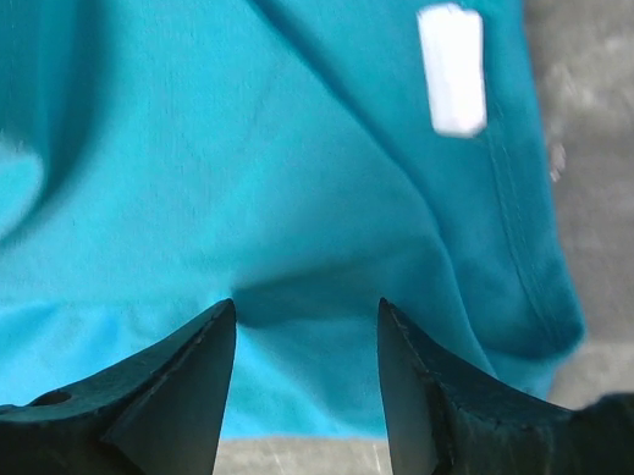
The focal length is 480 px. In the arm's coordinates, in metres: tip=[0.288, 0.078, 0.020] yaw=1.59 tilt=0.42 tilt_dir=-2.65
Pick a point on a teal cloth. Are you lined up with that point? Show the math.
Teal cloth: pixel (158, 139)
Where the gripper would land: (305, 308)
Offset right in the image ≈ -0.041 m
Offset up in the image ≈ 0.052 m
Image right, in the arm's axes = (cos(yaw), sin(yaw)) = (cos(1.59), sin(1.59)) = (-0.019, 1.000)
Image up, in the arm's axes = (-sin(yaw), cos(yaw)) = (-1.000, -0.019)
Move = offset right × image right + offset up × image up = -0.041 × (-0.019, 1.000) + 0.052 × (-1.000, -0.019) = (-0.051, -0.042) m
Target = tip + move = (0.288, 0.078) + (-0.051, -0.042) = (0.237, 0.036) m
Distance to move = √((-0.051)² + (-0.042)²) = 0.066 m
Lined up (within 0.02 m)? 0.066 ≥ 0.02, so no
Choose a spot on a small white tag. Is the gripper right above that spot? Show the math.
Small white tag: pixel (451, 29)
Where the gripper would land: (305, 308)
Offset right in the image ≈ 0.035 m
Offset up in the image ≈ 0.079 m
Image right, in the arm's axes = (cos(yaw), sin(yaw)) = (cos(1.59), sin(1.59)) = (-0.019, 1.000)
Image up, in the arm's axes = (-sin(yaw), cos(yaw)) = (-1.000, -0.019)
Move = offset right × image right + offset up × image up = 0.035 × (-0.019, 1.000) + 0.079 × (-1.000, -0.019) = (-0.080, 0.033) m
Target = tip + move = (0.288, 0.078) + (-0.080, 0.033) = (0.208, 0.111) m
Distance to move = √((-0.080)² + 0.033²) = 0.087 m
Lined up (within 0.02 m)? 0.087 ≥ 0.02, so no
